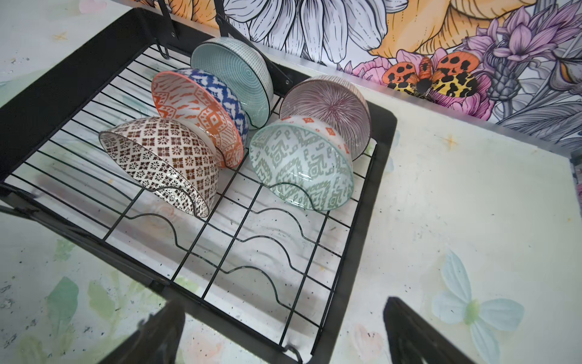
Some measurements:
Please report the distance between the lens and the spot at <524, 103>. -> 0.343 m.
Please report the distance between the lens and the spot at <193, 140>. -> 0.187 m.
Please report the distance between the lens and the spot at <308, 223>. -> 0.268 m.
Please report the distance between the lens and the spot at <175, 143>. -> 0.173 m.
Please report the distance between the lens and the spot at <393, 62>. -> 0.362 m.
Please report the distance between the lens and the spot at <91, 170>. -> 0.275 m.
